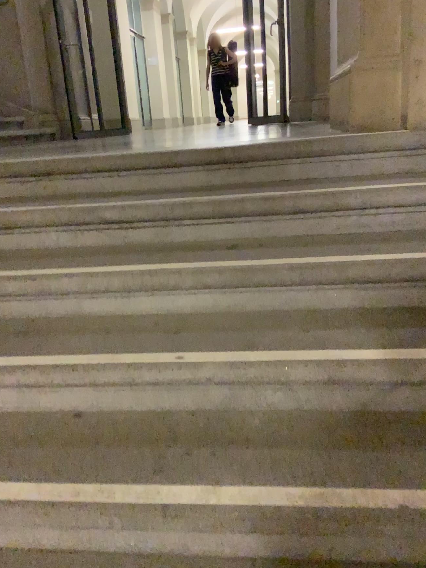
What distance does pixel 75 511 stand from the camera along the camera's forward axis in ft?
3.61

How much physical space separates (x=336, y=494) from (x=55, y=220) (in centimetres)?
137

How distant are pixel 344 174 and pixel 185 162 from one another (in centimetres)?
64

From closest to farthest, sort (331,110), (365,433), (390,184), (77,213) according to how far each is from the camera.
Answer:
(365,433) < (390,184) < (77,213) < (331,110)

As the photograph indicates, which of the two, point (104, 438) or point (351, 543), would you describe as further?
point (104, 438)

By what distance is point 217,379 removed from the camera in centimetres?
132

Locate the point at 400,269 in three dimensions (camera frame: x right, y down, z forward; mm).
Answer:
(549, -43, 1535)

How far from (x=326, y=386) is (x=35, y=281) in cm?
97

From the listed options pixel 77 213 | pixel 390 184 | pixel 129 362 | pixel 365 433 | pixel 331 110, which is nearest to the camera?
pixel 365 433

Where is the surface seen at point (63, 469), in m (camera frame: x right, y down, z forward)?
(-0.34, 0.42, 1.17)

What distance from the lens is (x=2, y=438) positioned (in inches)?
51.6

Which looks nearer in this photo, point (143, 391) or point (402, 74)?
point (143, 391)

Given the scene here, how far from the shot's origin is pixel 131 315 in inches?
63.5

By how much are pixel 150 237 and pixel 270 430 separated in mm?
854

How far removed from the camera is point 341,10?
2.63 m

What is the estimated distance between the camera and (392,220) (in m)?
1.77

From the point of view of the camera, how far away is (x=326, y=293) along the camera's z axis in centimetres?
157

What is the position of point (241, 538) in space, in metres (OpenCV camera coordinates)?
(0.06, 0.54, 1.10)

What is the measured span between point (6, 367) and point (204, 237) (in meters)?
0.78

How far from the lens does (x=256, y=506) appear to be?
3.40ft

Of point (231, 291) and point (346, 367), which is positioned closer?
point (346, 367)

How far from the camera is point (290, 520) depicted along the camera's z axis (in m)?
1.03

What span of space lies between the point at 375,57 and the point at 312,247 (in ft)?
2.99
